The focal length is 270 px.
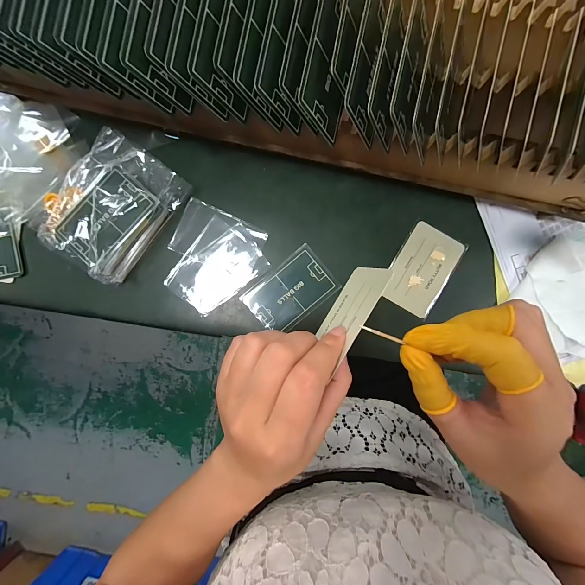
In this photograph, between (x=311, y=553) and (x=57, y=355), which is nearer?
(x=311, y=553)

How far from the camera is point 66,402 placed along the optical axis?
1.068 meters

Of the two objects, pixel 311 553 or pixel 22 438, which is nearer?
pixel 311 553

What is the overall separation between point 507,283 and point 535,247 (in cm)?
4.5

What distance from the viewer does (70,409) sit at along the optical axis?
104.8 centimetres

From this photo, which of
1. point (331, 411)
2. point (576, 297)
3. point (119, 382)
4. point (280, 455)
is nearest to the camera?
point (280, 455)

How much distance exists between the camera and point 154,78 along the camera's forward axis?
185 millimetres

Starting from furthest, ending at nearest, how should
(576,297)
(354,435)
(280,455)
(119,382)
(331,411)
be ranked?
(119,382), (354,435), (576,297), (331,411), (280,455)

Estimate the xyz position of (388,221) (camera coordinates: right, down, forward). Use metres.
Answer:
(0.097, -0.072, 0.277)

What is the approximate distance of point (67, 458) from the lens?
1.041 metres

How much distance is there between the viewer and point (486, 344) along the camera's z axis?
13.8 cm

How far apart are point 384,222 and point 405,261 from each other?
45 millimetres

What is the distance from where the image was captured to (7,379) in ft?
3.463

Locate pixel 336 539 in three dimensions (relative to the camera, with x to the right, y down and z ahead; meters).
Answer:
(0.031, 0.175, 0.194)

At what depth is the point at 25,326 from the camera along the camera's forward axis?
1060 millimetres

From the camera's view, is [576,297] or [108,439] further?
[108,439]

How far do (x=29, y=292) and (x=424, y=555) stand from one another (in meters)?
0.421

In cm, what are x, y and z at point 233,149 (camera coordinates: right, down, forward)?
(-5.9, -14.5, 27.7)

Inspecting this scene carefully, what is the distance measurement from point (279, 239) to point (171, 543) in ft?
0.908

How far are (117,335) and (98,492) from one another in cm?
61.0

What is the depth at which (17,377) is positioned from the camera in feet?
3.457

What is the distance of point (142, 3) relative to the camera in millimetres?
170

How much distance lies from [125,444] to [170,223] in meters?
1.109
